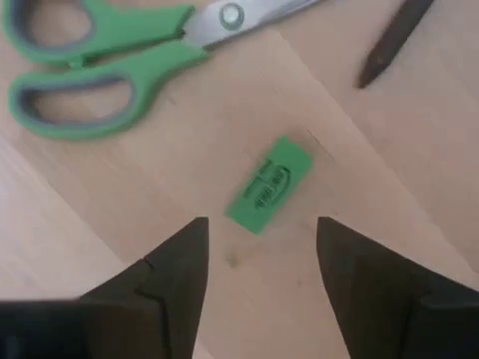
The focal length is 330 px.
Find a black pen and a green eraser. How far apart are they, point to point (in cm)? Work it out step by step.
Black pen: at (393, 34), depth ≈ 13.3 cm
Green eraser: at (284, 166), depth ≈ 15.3 cm
Difference in the image plane ≈ 6.8 cm
Depth difference = 15.3 − 13.3 = 2.0 cm
Distance = √(difference in the image plane² + depth difference²) = √(6.8² + 2.0²) = 7.1 cm
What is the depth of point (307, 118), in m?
0.152
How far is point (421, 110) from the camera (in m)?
0.145
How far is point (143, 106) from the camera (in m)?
0.154
